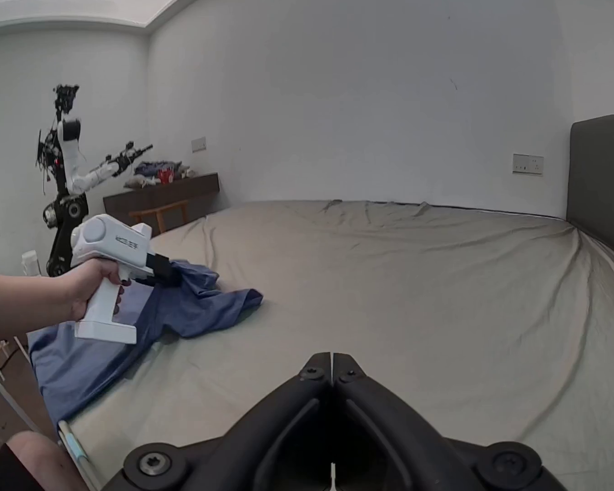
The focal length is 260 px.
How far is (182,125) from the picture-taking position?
6.161 feet

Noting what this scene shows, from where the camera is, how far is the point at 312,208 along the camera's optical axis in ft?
4.308

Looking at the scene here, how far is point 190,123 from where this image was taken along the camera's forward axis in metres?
1.826

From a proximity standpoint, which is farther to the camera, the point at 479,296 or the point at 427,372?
the point at 479,296

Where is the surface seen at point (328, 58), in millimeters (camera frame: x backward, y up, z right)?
(-1206, 1050, 97)

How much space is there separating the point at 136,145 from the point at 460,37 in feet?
8.697

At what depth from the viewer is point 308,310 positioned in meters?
0.477

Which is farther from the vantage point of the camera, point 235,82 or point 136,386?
point 235,82

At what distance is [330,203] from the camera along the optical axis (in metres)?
1.384

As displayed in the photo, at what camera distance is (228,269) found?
0.694 metres

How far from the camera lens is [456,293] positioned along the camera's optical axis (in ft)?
1.493

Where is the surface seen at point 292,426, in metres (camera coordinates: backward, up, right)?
(-0.063, -0.052, -0.005)

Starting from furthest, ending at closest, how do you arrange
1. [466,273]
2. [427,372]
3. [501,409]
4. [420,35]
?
[420,35] > [466,273] > [427,372] > [501,409]

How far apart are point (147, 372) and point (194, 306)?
0.159m

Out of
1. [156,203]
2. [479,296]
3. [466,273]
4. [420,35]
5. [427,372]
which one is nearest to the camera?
[427,372]

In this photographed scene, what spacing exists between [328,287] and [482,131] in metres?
1.114

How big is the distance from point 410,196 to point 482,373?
3.741 ft

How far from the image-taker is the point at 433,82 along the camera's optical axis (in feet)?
3.318

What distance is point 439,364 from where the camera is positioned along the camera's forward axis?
298 mm

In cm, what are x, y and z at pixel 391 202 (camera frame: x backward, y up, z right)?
(-132.1, 23.5, 45.0)

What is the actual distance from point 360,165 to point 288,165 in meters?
0.462

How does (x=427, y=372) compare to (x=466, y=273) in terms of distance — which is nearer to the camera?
(x=427, y=372)

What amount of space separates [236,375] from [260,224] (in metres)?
0.863
